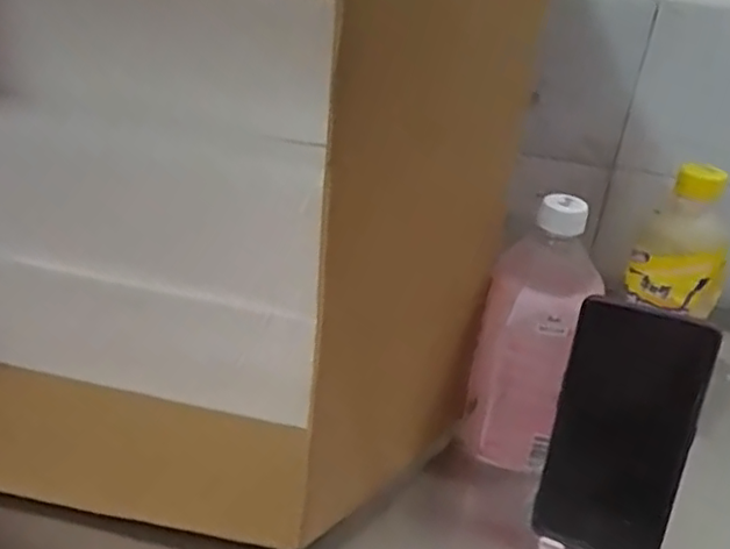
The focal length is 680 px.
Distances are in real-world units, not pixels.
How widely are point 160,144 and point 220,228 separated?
0.191 metres

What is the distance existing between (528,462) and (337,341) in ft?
0.712

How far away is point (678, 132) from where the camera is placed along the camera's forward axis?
2.043ft

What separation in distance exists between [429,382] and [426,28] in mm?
230

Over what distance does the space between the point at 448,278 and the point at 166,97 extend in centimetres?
52.5

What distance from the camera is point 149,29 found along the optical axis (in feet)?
2.440

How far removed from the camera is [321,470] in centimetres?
38.8

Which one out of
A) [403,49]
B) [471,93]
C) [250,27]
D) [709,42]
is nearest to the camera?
[403,49]

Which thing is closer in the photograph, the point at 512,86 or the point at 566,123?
the point at 512,86

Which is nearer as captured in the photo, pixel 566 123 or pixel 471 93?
pixel 471 93

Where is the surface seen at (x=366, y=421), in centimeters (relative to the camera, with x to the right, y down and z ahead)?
(0.1, 8.8, 40.5)

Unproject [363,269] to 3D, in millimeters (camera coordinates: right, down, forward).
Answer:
(-1, -3, 350)

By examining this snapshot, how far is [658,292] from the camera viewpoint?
48.1 centimetres

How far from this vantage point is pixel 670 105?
615 mm

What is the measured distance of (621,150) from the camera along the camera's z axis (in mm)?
643

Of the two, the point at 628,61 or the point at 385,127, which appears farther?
the point at 628,61

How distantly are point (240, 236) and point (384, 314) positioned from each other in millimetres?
668

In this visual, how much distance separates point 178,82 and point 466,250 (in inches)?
21.00

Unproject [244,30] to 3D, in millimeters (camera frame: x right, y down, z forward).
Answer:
(-156, -316, 880)

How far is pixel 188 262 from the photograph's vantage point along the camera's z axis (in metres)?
0.924

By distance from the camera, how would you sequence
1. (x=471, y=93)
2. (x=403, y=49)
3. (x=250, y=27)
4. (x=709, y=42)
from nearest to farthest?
(x=403, y=49), (x=471, y=93), (x=709, y=42), (x=250, y=27)

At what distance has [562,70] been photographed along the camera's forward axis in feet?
2.021

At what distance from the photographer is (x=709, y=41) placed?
0.585m
